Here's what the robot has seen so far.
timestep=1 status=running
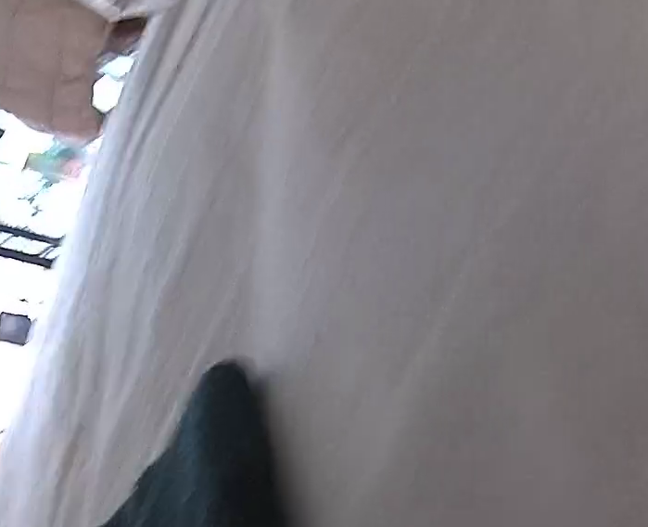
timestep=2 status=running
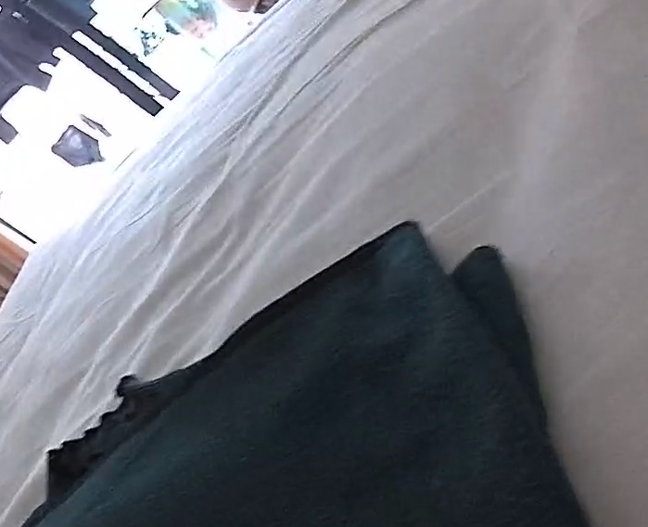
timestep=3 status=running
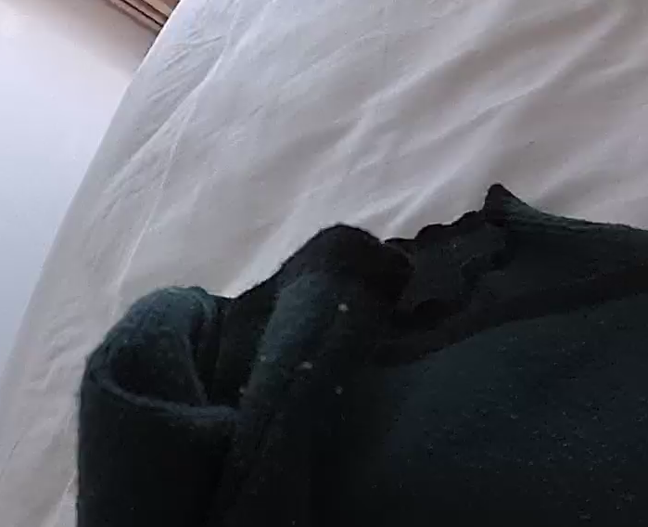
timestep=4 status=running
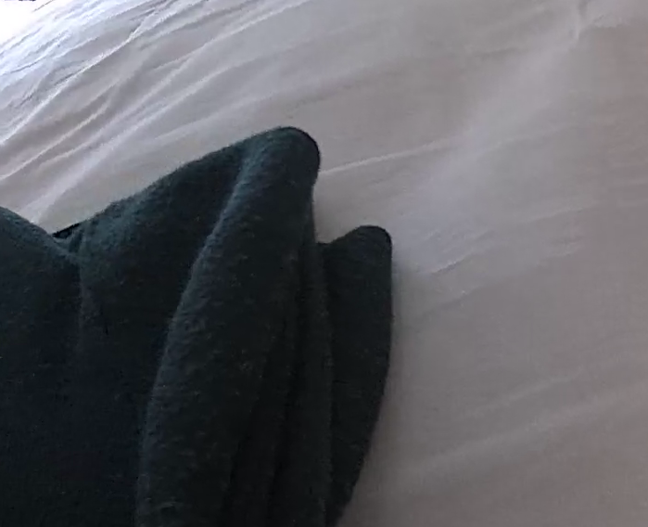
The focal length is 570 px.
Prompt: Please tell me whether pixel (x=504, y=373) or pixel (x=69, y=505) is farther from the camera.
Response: Pixel (x=504, y=373)

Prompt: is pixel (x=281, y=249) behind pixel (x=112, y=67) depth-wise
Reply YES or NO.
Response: NO

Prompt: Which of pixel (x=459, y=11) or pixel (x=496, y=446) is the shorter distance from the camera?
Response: Pixel (x=496, y=446)

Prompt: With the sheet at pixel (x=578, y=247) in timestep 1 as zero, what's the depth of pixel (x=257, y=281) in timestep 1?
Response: ~4.7 inches

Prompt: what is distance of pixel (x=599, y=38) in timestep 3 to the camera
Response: ~10.6 inches

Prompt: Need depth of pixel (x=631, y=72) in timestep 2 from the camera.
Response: ~10.4 inches

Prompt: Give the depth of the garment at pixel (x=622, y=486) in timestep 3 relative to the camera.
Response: ~4.7 inches

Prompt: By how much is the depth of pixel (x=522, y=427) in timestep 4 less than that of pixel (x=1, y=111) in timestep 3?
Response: 58.0 inches

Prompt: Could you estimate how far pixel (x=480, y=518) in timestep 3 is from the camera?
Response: ~5.1 inches

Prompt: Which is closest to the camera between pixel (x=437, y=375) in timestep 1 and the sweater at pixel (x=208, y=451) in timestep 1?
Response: Pixel (x=437, y=375) in timestep 1

